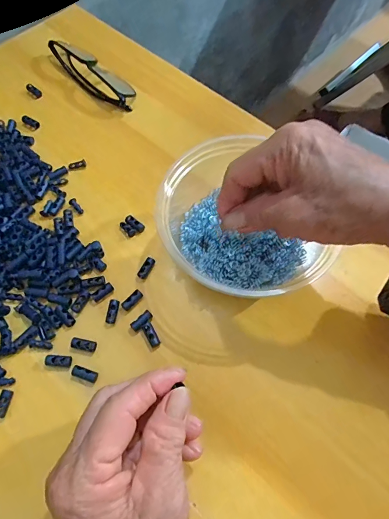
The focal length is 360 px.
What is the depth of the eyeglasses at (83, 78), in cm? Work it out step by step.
Edges: (48, 42), (131, 108)
Actual size ≈ 11.7 cm
Apparent size = √((131 − 48)² + (108 − 42)²) = 106 px
Depth = focal length × actual size / apparent size = 360 × 11.7 / 106 = 39.7 cm
